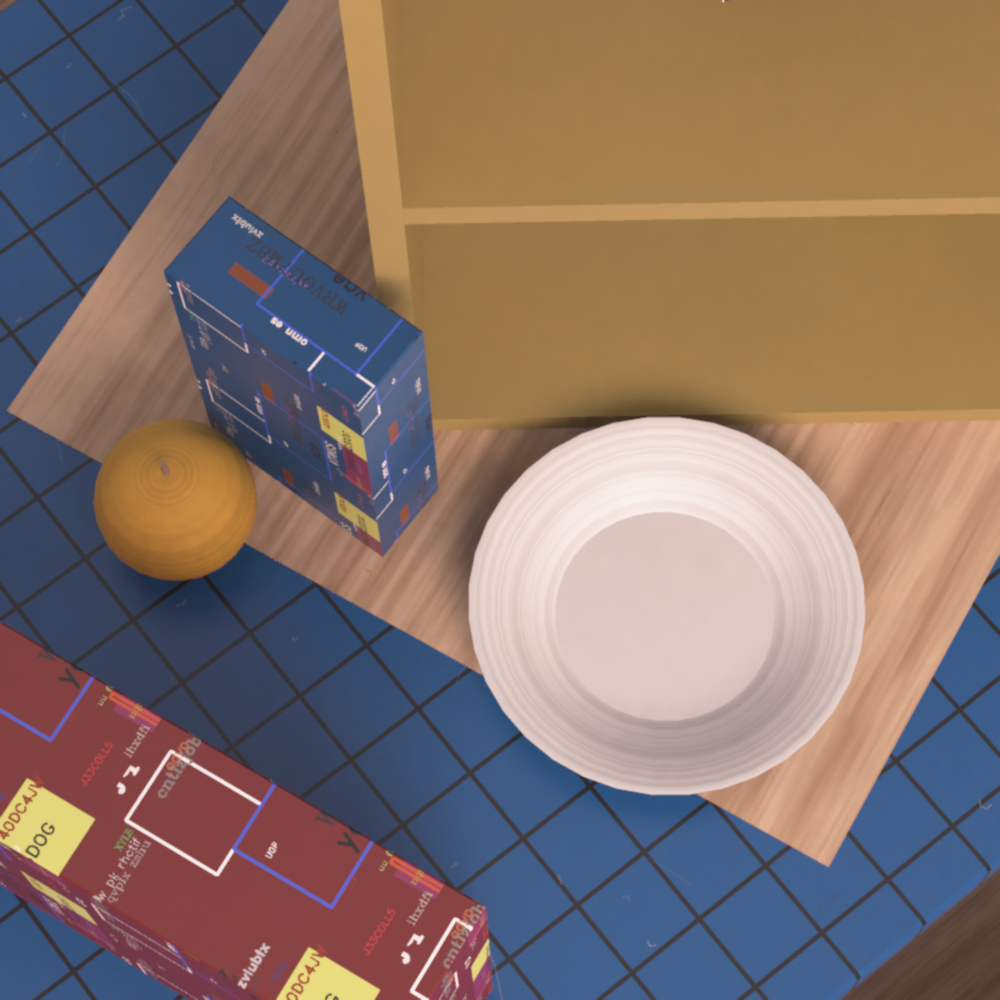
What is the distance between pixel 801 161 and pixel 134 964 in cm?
38.9

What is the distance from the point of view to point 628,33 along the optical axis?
3.032 ft

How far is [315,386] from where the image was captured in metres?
0.938

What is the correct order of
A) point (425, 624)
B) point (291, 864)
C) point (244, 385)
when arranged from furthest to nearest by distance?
1. point (425, 624)
2. point (244, 385)
3. point (291, 864)

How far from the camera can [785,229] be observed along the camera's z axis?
1.109m

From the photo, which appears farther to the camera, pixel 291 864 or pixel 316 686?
pixel 316 686

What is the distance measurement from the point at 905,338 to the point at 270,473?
0.862ft

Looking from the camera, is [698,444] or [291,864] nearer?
[291,864]

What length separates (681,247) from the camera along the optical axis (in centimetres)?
110.7

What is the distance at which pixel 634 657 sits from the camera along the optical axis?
3.464ft

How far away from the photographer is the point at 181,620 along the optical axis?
106.8cm

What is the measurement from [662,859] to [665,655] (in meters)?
0.080

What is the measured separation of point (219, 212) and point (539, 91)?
0.406 feet

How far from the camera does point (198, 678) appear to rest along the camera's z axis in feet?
3.478

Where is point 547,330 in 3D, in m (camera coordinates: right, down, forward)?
(0.019, -0.069, 1.095)

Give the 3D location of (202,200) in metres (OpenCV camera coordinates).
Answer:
(-0.125, -0.126, 1.131)

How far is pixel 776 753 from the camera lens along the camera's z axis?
1025 mm
